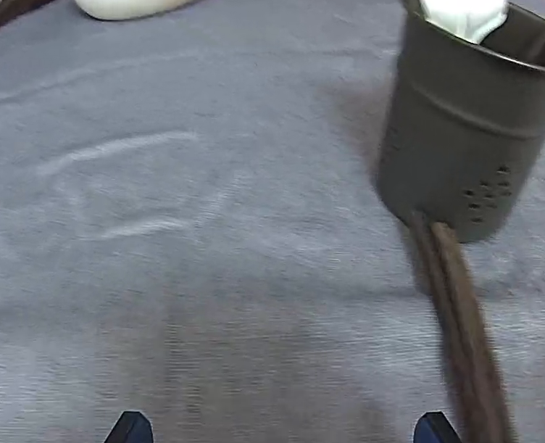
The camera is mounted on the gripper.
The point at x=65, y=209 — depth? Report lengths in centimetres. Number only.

22.4

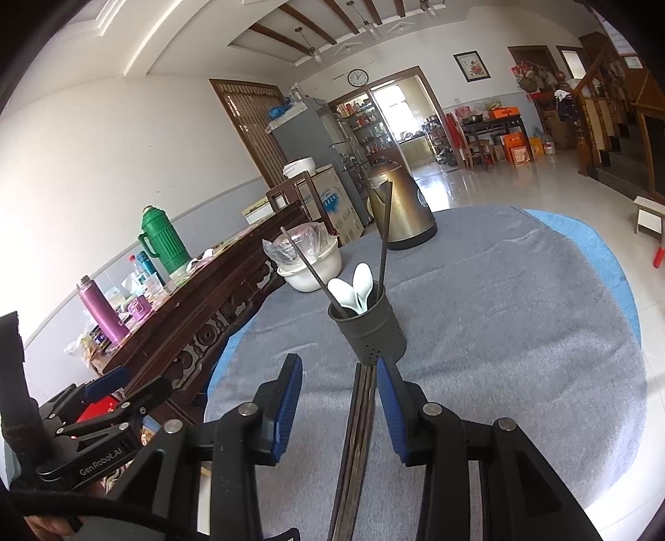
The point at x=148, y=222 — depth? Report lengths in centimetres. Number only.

77.4

